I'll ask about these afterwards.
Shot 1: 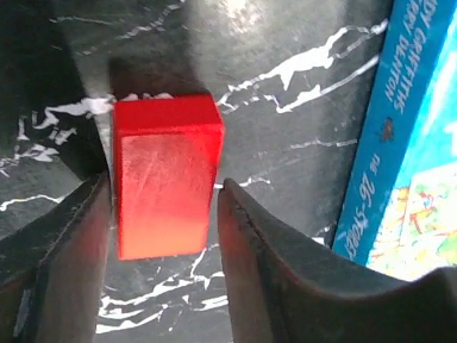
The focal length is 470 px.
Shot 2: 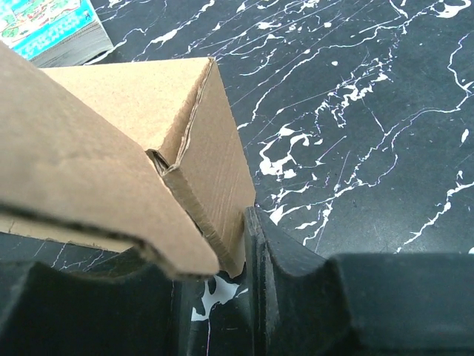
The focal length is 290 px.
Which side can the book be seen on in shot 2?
left
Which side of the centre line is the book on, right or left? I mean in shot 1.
right
